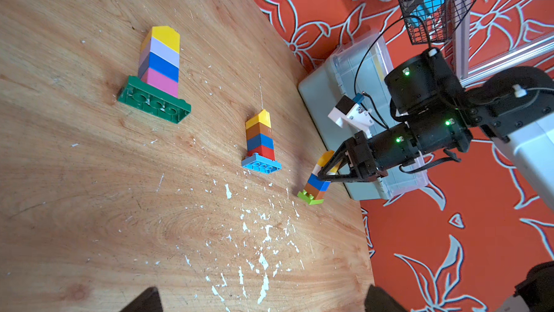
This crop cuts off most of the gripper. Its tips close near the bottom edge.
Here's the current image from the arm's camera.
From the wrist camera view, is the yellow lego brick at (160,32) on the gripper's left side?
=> yes
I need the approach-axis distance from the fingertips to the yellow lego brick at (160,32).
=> Something like 21.3 cm.
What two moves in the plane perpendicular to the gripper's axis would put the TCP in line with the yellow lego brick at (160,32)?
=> Go 11.2 cm left and 12.0 cm up.
